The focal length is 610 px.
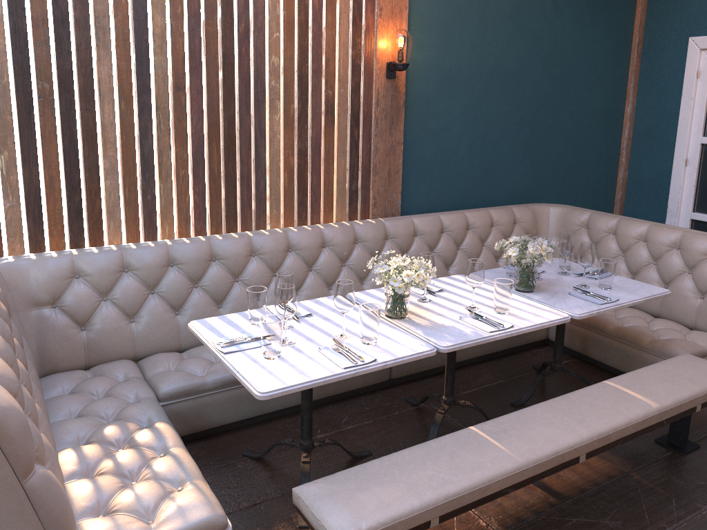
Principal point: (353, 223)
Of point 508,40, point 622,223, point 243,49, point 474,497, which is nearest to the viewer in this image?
point 474,497

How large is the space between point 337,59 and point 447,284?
161 centimetres

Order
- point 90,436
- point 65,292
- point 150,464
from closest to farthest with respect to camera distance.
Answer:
point 150,464 → point 90,436 → point 65,292

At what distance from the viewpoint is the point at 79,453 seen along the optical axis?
2324 mm

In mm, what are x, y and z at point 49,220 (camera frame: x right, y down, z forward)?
(-1583, -17, 3181)

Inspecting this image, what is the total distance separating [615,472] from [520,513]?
1.96ft

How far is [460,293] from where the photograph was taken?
3193mm

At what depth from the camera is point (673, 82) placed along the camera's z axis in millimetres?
5210

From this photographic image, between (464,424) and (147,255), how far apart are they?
6.24 ft

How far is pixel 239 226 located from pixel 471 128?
6.41 feet

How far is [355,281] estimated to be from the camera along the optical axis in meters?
3.90

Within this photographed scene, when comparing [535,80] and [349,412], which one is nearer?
[349,412]

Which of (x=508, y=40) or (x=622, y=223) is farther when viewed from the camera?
(x=508, y=40)

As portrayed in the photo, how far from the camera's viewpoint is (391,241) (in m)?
4.11

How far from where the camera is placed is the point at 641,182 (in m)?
5.55

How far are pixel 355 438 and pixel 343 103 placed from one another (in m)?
2.07

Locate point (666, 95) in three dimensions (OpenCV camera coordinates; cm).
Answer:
(270, -111, 527)

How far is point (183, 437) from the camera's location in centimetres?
296

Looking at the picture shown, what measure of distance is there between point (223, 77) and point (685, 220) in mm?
4082

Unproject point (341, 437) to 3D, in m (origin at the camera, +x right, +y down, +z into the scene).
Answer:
(-0.06, 1.07, 3.05)

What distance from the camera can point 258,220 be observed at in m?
3.80

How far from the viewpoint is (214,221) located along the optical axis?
12.0ft
